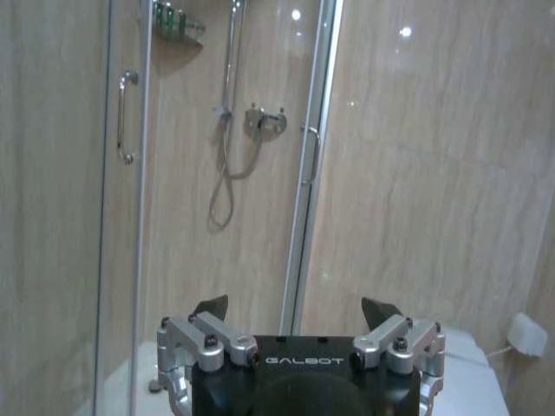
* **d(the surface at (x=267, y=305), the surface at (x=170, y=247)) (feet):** 1.9
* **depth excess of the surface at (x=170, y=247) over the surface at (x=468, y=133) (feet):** 0.7
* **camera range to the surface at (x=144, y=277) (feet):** 4.9
